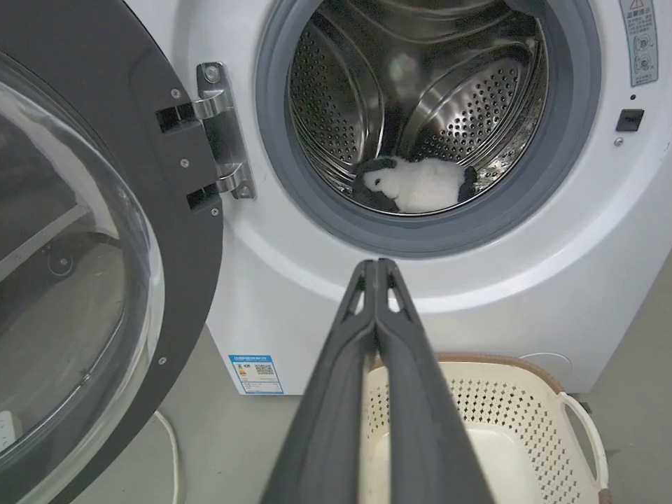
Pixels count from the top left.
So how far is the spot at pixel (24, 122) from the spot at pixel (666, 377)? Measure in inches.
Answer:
approximately 36.9 in
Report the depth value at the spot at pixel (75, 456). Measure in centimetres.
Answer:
approximately 23.4 cm
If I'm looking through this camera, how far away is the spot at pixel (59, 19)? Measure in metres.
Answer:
approximately 0.220 m
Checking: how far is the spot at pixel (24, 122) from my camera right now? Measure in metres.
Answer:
approximately 0.226 m
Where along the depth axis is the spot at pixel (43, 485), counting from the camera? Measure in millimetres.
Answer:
approximately 226 mm
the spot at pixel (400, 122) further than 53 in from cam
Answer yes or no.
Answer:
no
